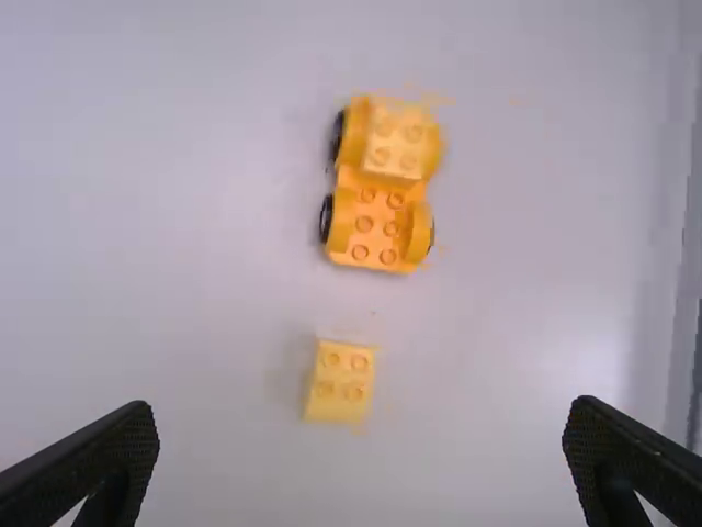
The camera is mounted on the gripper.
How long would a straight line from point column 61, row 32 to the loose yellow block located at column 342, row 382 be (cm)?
23.8
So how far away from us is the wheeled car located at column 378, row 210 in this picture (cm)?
23.8
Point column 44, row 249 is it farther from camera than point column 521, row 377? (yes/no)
no
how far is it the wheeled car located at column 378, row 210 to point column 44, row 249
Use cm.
17.6
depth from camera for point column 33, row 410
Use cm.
21.4
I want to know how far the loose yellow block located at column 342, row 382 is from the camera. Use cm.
23.1
